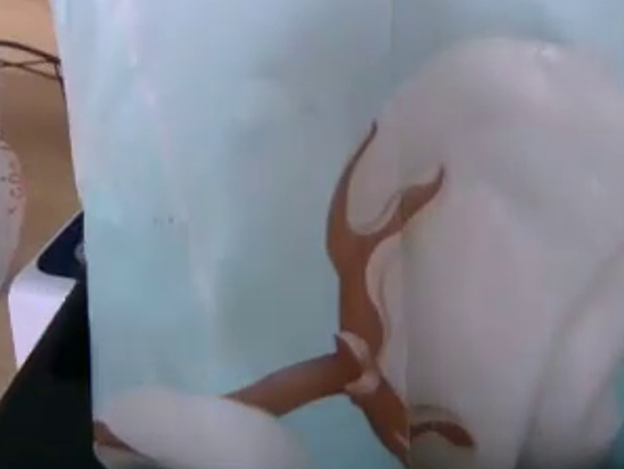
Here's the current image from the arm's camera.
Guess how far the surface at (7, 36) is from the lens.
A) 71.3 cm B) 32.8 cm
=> A) 71.3 cm
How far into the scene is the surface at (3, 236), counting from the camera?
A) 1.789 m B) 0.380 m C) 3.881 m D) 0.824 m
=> B) 0.380 m
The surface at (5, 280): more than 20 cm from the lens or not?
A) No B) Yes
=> B) Yes
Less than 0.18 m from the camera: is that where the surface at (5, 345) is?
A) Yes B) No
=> B) No
